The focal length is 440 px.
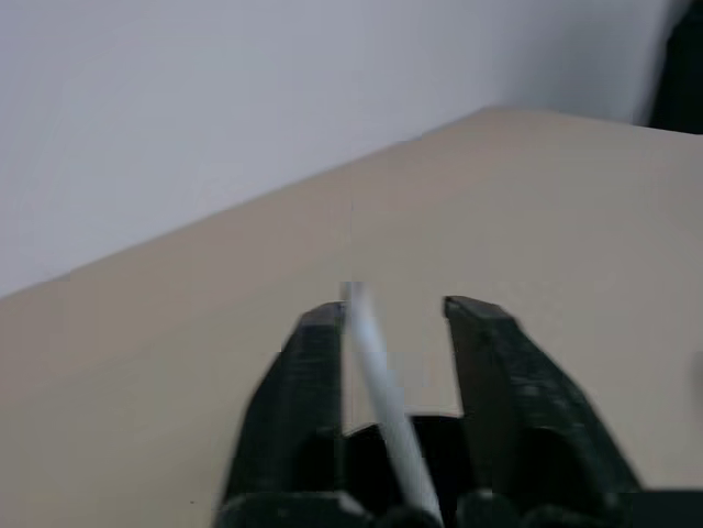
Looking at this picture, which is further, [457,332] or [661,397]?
[661,397]

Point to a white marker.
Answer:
[378, 385]

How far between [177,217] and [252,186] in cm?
10.1

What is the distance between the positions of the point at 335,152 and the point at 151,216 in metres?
0.26

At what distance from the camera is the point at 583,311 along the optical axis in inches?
12.01

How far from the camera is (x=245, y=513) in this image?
0.181 feet

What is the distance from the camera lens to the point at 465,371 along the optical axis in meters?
0.09

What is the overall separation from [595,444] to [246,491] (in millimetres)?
53

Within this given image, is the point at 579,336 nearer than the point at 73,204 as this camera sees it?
Yes

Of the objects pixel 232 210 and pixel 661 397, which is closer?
pixel 661 397

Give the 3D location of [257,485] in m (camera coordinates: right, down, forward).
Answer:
(-0.014, 0.033, 0.064)

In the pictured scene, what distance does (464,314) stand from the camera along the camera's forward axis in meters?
0.09

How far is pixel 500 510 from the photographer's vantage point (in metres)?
0.05

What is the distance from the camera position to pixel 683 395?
239 mm

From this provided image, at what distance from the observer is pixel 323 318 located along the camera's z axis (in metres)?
0.09

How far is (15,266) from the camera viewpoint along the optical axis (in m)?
0.43

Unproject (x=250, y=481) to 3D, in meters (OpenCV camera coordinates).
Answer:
(-0.015, 0.033, 0.065)

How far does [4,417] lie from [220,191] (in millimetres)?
319
